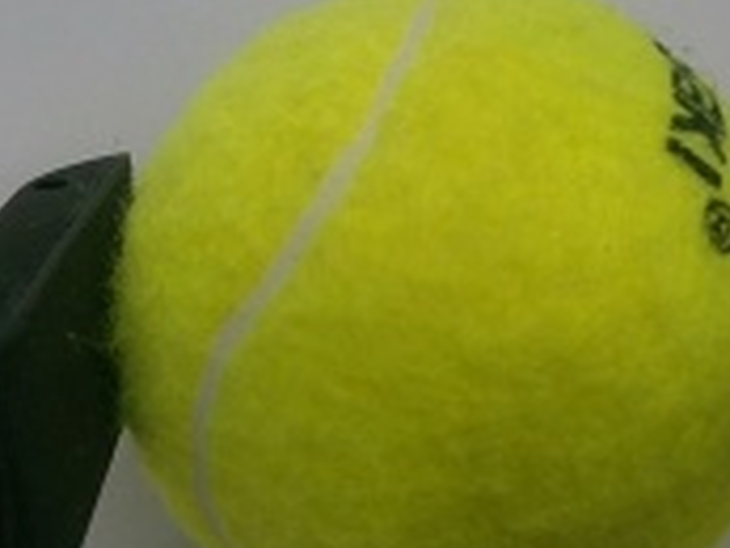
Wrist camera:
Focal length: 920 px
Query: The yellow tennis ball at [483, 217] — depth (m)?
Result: The distance between the camera and the yellow tennis ball at [483, 217] comes out to 0.073 m.
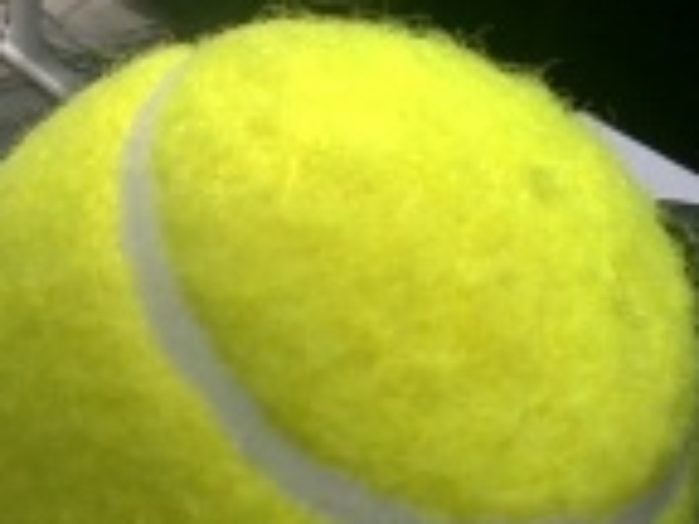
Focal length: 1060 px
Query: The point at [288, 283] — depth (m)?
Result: The distance between the camera and the point at [288, 283] comes out to 0.072 m.
